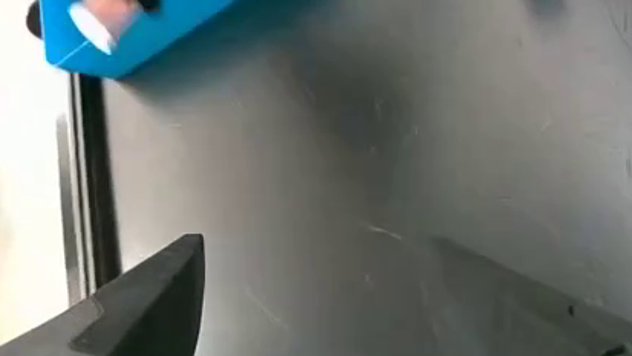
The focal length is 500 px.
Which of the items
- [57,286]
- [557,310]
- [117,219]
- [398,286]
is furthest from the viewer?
[57,286]

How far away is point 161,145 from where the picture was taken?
0.43 meters

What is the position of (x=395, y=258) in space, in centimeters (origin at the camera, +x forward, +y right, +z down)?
(32.4, 5.0, 5.2)

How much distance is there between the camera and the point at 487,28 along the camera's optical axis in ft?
1.06

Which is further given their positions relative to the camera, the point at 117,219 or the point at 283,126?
the point at 117,219

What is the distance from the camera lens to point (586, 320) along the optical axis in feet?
0.23

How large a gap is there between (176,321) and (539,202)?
0.26 meters

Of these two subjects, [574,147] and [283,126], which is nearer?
[574,147]

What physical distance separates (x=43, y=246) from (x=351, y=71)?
1751 millimetres

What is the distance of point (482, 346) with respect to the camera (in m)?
0.09

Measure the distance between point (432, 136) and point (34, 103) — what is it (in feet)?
6.52

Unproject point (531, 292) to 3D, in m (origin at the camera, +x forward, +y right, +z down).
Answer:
(0.080, 0.033, 0.018)

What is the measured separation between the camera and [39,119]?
1852 millimetres

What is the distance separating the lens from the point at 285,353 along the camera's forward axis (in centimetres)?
34.8

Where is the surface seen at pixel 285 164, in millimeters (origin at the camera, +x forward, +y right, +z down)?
(373, -24, -10)

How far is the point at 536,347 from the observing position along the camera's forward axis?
71 mm

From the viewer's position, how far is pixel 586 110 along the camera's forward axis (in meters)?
0.29

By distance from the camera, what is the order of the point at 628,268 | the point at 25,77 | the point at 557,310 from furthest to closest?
the point at 25,77, the point at 628,268, the point at 557,310

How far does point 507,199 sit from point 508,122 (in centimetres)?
4.6

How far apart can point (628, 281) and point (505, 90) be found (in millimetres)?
123

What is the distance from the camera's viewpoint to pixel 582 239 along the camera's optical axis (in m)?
0.28

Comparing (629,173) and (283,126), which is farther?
(283,126)

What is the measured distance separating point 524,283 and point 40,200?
2.01 m
